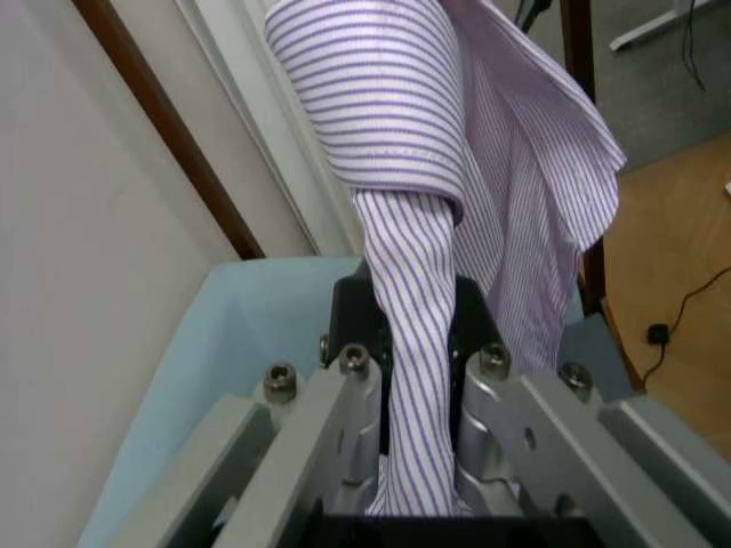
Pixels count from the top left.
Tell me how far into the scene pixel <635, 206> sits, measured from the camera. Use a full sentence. The depth of pixel <635, 206> is 51.0 inches.
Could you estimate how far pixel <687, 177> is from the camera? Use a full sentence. The camera sees pixel <687, 177> at a depth of 49.8 inches.
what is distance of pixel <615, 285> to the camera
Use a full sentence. Pixel <615, 285> appears at a camera distance of 46.1 inches.
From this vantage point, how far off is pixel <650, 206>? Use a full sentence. As far as I can tell, pixel <650, 206> is 50.0 inches from the camera.
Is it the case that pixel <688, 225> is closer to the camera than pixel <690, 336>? Nope.
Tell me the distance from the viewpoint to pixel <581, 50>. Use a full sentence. As far as I can tell, pixel <581, 50> is 26.3 inches from the camera.
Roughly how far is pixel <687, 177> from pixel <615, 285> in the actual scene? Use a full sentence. distance from pixel <687, 177> to pixel <615, 285> is roughly 16.8 inches
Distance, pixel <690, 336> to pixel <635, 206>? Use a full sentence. The Euclidean distance from pixel <690, 336> to pixel <635, 206> measures 17.0 inches.
